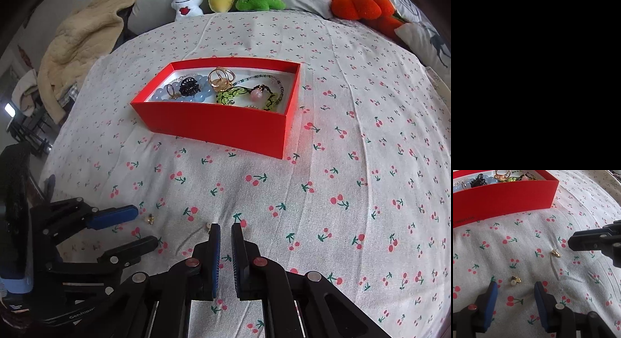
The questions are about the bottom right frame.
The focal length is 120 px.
A straight line from the rectangular red cardboard box at (497, 197) to pixel (598, 299) would be 0.186 m long.
A straight line from pixel (458, 230) to pixel (595, 317) would be 0.182 m long.
A straight line from pixel (614, 244) to pixel (464, 184) would be 0.202 m long.
A straight line from pixel (517, 333) to pixel (566, 293) would be 0.068 m long.
The photo places the rectangular red cardboard box at (497, 197) at a depth of 0.133 m.
The photo places pixel (566, 293) at a depth of 0.125 m.
